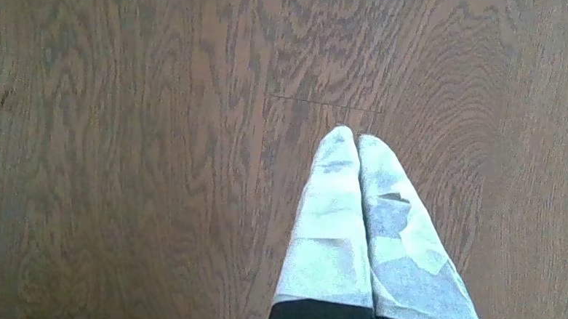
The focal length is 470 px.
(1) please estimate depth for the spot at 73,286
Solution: 56.6 cm
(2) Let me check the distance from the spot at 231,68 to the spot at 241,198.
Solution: 14.8 cm
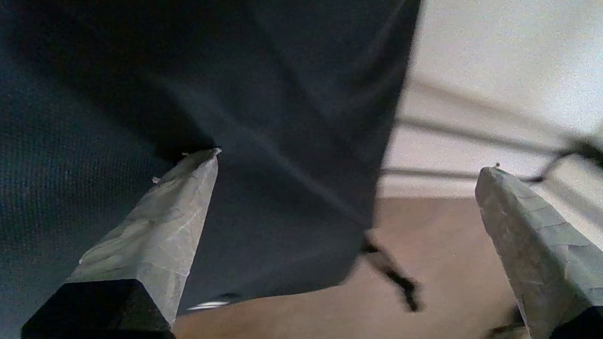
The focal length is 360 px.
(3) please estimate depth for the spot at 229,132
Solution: 18.6 cm
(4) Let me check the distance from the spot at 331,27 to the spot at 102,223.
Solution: 14.5 cm
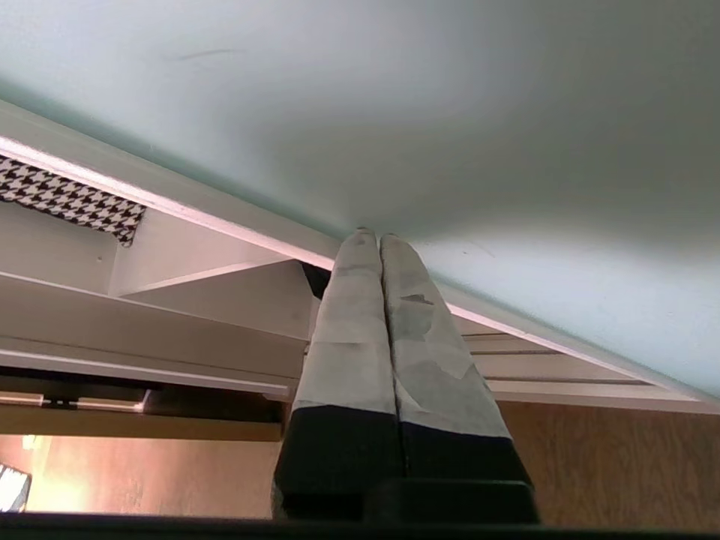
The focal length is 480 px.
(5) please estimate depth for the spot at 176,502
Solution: 138.3 cm
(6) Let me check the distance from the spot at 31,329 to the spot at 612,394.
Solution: 84.2 cm
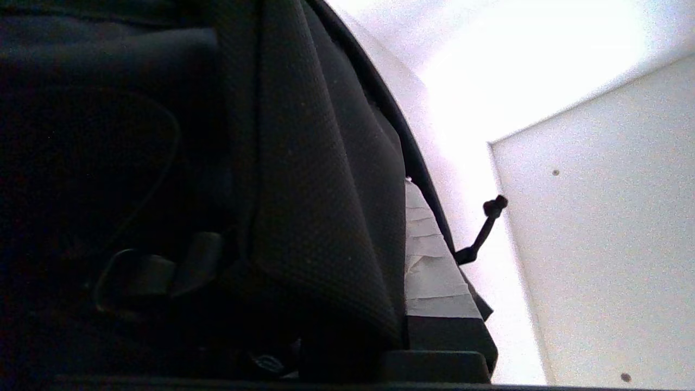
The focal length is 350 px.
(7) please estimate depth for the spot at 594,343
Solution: 51.1 cm
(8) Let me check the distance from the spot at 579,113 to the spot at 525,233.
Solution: 23.7 cm
